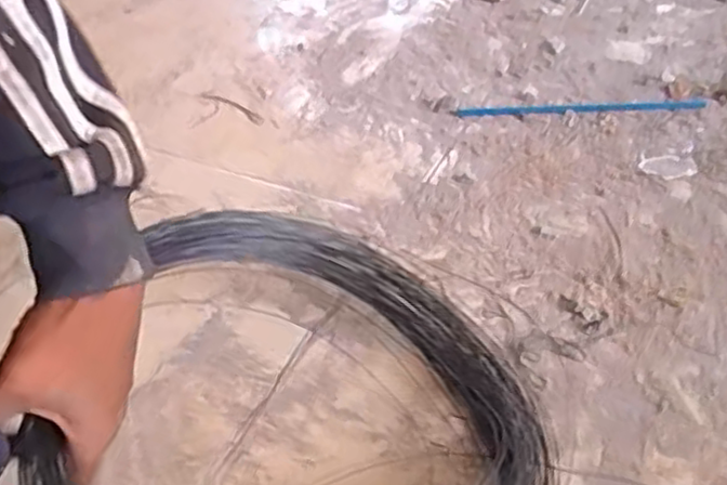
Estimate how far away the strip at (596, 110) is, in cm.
83.1
